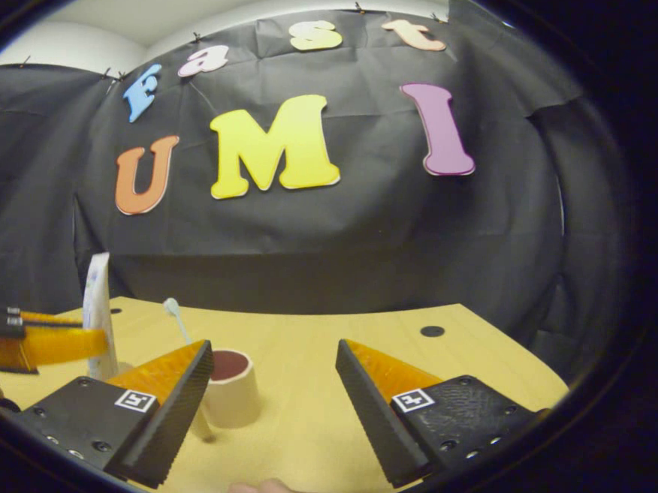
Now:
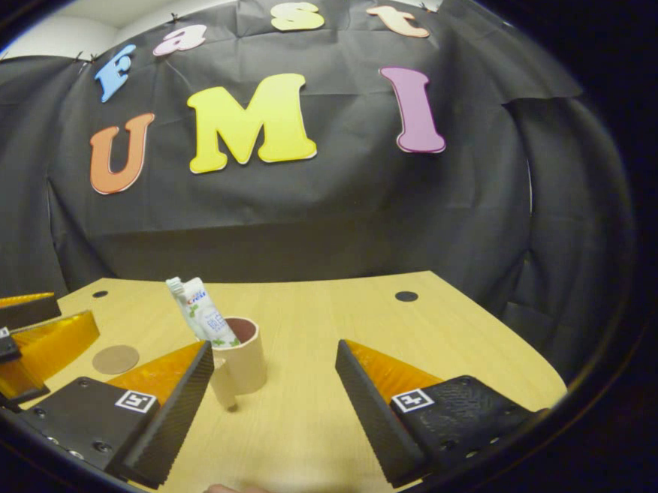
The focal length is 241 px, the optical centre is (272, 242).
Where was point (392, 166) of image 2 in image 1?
[419, 192]
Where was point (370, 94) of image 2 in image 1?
[393, 114]
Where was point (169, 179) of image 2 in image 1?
[191, 204]
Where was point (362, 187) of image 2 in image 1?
[388, 215]
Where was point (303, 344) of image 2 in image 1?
[310, 384]
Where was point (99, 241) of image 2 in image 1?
[120, 260]
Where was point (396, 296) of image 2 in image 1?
[421, 331]
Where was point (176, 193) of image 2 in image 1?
[197, 218]
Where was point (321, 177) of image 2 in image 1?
[344, 204]
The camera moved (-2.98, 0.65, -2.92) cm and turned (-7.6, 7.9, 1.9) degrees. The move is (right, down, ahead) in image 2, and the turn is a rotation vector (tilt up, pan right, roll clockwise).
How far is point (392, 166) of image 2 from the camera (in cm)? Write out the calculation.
Match in image 1: (419, 192)
Lens distortion: too large to triangulate
Depth by eye ≈ 50.4 cm
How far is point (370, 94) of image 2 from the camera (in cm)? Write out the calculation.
Match in image 1: (393, 114)
Lens distortion: too large to triangulate
Depth by eye ≈ 47.5 cm
